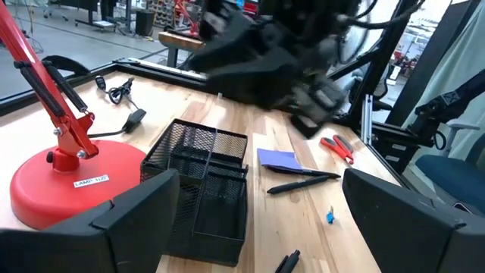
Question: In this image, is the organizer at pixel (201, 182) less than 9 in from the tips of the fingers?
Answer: Yep.

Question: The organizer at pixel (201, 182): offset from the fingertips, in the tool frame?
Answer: 1.9 in to the left / 2.3 in down / 4.0 in forward.

